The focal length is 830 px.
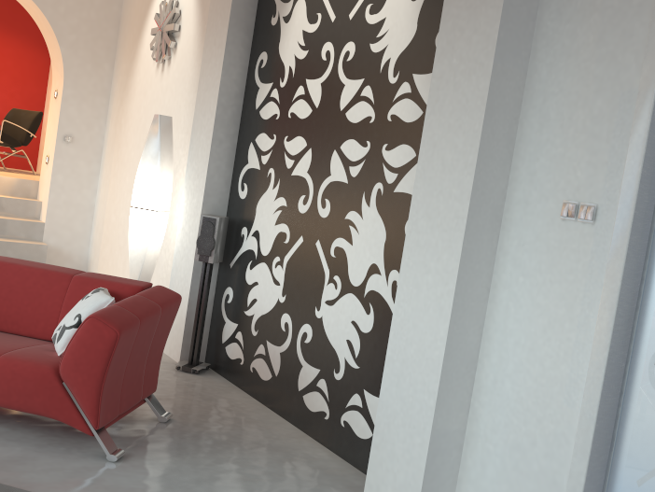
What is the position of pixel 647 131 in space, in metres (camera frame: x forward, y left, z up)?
(3.03, -1.16, 0.42)

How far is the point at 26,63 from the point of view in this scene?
435 inches

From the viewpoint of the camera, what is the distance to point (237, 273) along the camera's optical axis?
5.78m

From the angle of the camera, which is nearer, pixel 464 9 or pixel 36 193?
pixel 464 9

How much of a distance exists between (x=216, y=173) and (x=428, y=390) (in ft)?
9.34

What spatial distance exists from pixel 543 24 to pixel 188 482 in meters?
2.58

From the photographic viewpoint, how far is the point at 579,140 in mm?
3318

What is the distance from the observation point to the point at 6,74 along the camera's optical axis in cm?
1094

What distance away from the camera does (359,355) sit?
445 centimetres

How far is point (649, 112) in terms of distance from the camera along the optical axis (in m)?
3.03

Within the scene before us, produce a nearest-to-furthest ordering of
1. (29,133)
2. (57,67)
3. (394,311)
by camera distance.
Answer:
(394,311), (57,67), (29,133)

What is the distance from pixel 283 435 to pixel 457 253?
1767mm

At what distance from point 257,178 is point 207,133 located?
1.98ft

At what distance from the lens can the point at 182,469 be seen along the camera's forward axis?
3.97m

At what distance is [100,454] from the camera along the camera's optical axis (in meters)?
3.98

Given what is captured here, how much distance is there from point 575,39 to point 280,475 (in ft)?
7.99

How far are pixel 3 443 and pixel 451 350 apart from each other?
2.16 meters

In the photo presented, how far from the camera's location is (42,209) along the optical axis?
28.6 feet

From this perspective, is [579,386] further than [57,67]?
No

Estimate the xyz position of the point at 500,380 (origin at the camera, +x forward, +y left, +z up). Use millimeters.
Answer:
(3565, -738, -574)

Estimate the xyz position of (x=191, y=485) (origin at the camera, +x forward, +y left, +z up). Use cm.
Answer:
(378, 62, -110)

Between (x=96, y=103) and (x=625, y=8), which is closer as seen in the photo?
(x=625, y=8)

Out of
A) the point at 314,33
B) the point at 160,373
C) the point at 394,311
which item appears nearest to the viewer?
the point at 394,311
